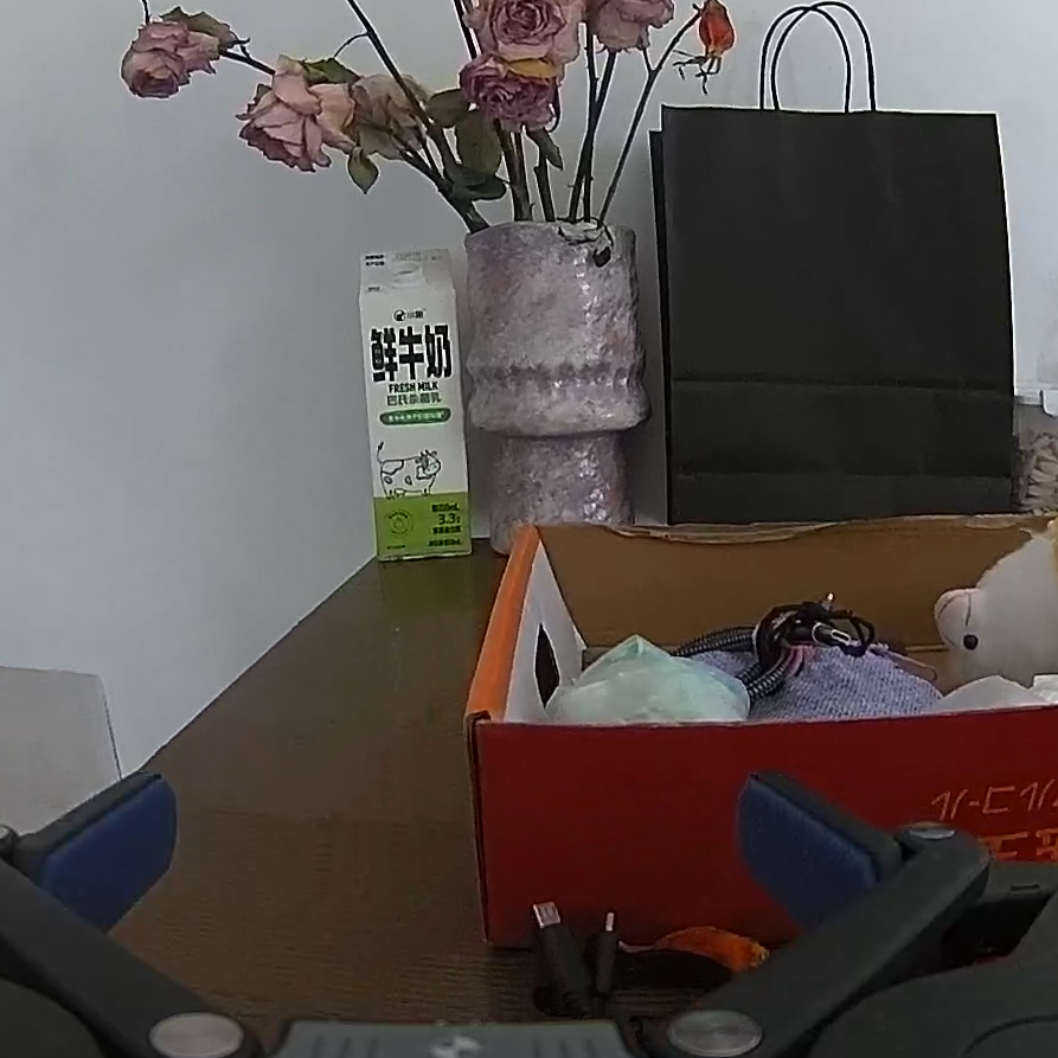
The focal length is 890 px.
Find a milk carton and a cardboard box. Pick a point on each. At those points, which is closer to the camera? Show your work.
Milk carton: pixel (409, 311), depth ~ 63.5 cm
Cardboard box: pixel (594, 818), depth ~ 20.9 cm
Comparison: 20.9 < 63.5
Closer to the camera: cardboard box
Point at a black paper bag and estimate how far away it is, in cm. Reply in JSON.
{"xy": [837, 257], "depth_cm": 55.1}
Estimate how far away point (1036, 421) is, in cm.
54.1
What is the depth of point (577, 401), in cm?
60.0
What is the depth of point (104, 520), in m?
0.835
